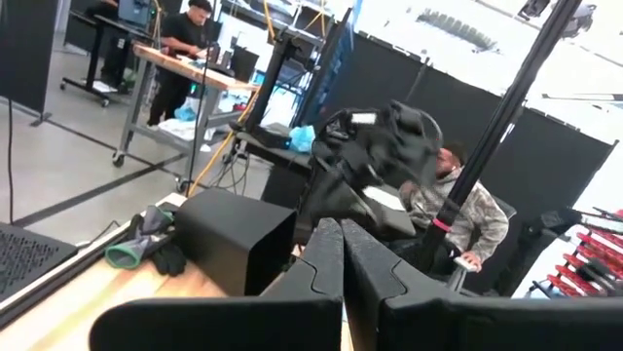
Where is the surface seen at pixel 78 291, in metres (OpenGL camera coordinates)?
(-0.431, -0.205, -0.570)

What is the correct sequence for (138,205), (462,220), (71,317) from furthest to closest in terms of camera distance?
(138,205), (462,220), (71,317)

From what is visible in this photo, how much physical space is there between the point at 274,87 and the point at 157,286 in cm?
76.8

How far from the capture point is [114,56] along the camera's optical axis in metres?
3.739

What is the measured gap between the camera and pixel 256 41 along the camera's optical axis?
4181 millimetres

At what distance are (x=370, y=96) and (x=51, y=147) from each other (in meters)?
2.550

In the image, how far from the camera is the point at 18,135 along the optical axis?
2430mm

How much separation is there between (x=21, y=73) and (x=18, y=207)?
157.8cm

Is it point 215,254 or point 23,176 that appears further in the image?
point 23,176

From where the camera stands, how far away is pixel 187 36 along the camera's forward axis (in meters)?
2.957

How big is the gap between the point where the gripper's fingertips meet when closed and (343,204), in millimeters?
446

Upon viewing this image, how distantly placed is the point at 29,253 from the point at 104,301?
453 mm

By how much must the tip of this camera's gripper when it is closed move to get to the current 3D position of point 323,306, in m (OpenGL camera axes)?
(-0.009, 0.005, 0.075)

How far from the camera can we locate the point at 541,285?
3416 mm

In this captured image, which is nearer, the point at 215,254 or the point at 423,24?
the point at 215,254

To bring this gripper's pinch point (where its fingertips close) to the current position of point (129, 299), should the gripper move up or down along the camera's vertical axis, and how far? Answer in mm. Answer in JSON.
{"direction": "down", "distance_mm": 212}

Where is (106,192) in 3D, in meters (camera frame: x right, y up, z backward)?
(-1.476, -0.098, -2.225)

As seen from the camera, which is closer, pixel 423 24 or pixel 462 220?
pixel 462 220

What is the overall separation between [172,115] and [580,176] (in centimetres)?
360.5

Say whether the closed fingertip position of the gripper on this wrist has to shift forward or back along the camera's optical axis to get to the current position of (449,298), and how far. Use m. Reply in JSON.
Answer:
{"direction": "back", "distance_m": 0.069}

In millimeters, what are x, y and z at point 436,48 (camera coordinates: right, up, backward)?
(1441, 1533, -3686)

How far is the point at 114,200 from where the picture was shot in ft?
7.152

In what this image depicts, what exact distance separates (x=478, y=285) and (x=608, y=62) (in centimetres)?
261.0

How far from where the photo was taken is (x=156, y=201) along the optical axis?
238.4cm

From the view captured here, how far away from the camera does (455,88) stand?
2421 mm

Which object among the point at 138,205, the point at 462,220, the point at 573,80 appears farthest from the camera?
the point at 573,80

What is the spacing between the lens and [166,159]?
3118 millimetres
